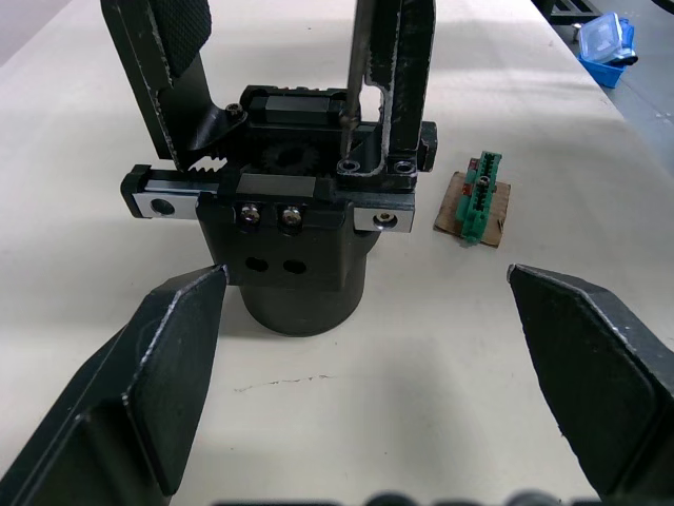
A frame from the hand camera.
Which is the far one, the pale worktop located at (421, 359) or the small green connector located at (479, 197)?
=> The small green connector.
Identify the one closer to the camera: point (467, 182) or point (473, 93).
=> Point (467, 182).
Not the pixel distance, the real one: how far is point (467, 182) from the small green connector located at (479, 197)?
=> About 0.5 inches.
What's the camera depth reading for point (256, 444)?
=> About 4.8 inches.
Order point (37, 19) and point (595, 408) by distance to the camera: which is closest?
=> Point (595, 408).
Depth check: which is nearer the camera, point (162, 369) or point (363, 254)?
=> Point (162, 369).
